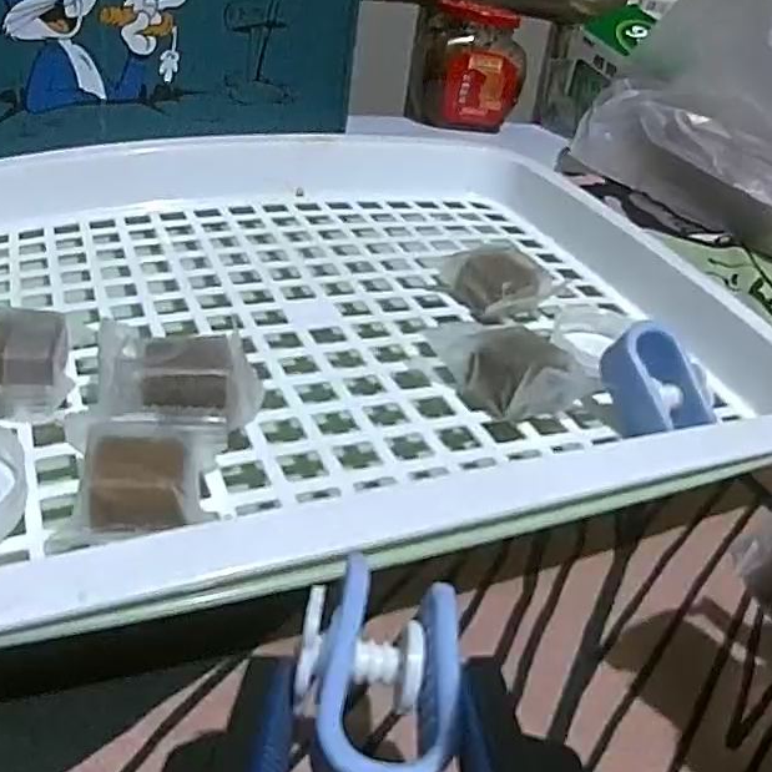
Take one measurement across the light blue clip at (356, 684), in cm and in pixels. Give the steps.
Physical size: about 2.6 cm
Edge pixels: (296, 684), (459, 684)
Size in the image = 459 - 296 = 163 px
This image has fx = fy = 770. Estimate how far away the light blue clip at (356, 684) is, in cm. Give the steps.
Depth = focal length * physical size / size in the image = 770 * 2.6 / 163 = 12.3 cm
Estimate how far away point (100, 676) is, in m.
0.158
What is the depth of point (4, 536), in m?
0.168
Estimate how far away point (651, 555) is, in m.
0.211
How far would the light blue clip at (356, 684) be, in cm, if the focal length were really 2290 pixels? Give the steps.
Depth = focal length * physical size / size in the image = 2290 * 2.6 / 163 = 36.5 cm
